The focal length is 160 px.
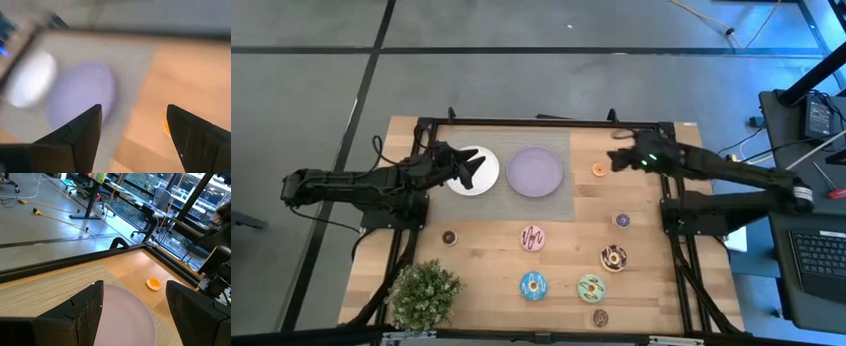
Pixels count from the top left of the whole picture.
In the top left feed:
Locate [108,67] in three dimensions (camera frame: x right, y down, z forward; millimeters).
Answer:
(-16, -45, 372)

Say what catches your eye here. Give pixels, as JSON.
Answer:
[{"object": "orange mini", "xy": [166, 126]}]

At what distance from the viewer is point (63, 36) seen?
497 mm

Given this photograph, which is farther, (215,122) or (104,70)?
(104,70)

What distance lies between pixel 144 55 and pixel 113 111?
0.137 metres

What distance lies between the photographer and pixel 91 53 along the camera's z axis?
0.414 metres

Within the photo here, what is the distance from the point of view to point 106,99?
337 millimetres

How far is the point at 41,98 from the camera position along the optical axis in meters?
0.432

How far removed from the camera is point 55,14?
1.867ft

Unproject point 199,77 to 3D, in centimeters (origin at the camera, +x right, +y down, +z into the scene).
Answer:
(15.0, -1.7, 27.2)

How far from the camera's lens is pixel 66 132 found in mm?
66

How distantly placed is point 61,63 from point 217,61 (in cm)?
38.4

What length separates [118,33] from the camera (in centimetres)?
39.7

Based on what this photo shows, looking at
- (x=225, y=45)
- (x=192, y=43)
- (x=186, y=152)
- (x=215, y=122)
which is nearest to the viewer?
(x=186, y=152)

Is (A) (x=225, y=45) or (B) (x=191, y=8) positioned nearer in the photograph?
(A) (x=225, y=45)

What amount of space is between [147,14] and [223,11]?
0.526 feet

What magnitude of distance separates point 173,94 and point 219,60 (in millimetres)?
99

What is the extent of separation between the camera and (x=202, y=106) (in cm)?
25.4
